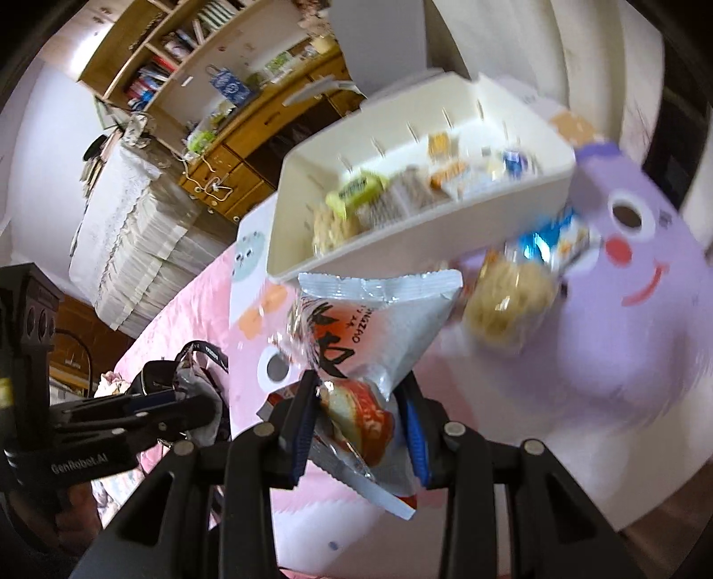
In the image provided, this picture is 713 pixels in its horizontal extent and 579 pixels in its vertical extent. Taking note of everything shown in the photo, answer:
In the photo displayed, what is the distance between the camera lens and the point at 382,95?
431 mm

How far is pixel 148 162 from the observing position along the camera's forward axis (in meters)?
0.97

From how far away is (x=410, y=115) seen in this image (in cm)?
31.7

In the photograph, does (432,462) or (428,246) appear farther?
(428,246)

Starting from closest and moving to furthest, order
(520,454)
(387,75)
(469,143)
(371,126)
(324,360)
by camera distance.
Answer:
1. (520,454)
2. (324,360)
3. (469,143)
4. (371,126)
5. (387,75)

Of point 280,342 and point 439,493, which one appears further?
point 280,342

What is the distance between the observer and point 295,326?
0.991 ft

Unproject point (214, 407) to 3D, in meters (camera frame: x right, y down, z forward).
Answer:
(-0.088, 0.061, 0.142)

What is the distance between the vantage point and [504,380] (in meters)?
0.20

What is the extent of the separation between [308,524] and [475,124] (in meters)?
0.57

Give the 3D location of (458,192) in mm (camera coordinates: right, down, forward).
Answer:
(98, -112, 239)

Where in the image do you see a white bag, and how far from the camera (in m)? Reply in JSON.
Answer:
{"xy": [370, 330], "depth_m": 0.110}

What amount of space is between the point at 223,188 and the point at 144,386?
1.08m

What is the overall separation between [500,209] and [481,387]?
0.15m

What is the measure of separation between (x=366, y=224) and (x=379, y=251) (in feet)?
0.23

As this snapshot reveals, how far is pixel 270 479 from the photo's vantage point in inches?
2.55

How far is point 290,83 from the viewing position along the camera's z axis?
0.83 metres

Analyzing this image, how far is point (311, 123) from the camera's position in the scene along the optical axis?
1.34m
